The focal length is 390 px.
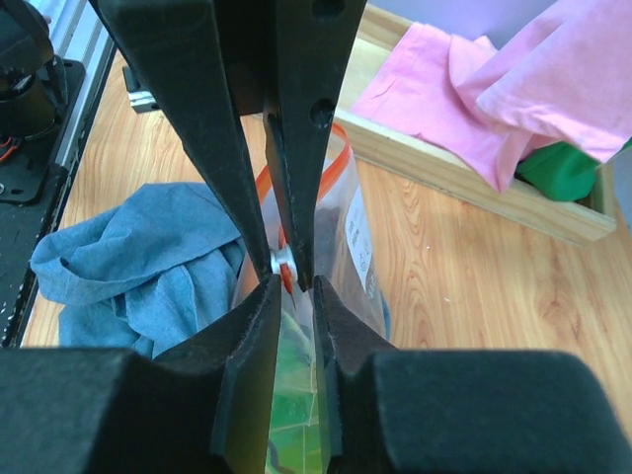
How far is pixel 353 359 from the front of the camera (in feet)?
0.233

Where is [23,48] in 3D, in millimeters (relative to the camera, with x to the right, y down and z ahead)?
(-245, -157, 322)

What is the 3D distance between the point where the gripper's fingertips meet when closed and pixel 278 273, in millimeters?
10

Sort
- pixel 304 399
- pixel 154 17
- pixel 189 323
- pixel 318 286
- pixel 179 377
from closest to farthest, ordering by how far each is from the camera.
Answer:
pixel 179 377
pixel 154 17
pixel 318 286
pixel 304 399
pixel 189 323

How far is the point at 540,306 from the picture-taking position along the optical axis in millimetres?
446

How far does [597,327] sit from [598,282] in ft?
0.202

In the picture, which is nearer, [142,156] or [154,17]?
[154,17]

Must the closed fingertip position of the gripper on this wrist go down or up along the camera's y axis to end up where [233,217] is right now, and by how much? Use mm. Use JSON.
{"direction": "up", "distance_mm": 25}

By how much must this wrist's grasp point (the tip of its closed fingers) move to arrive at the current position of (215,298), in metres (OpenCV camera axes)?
(-0.065, 0.028, 0.134)

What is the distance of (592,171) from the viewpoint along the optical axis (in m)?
0.474

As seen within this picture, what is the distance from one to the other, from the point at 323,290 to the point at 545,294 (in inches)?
17.10

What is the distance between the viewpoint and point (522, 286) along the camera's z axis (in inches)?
17.86

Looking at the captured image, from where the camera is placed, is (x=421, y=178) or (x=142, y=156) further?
(x=421, y=178)

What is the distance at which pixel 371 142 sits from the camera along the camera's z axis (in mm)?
459

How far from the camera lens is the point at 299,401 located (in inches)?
8.57

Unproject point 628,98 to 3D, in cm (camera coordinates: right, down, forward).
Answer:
(21.6, -9.3, 26.0)

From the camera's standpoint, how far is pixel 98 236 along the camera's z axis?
32.6 centimetres

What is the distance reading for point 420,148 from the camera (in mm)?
446

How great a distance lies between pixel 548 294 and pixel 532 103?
0.269 m

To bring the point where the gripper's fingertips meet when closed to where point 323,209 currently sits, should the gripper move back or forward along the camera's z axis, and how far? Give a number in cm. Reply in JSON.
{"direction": "forward", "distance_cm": 3.1}

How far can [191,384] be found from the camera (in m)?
0.044

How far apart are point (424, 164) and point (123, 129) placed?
1.167 ft

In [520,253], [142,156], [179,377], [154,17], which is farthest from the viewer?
[520,253]

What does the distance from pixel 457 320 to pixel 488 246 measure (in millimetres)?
111

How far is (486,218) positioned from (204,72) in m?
0.467

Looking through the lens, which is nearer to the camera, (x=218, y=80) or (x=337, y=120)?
(x=218, y=80)

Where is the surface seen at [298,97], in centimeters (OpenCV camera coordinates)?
(-0.4, -3.9, 10.8)
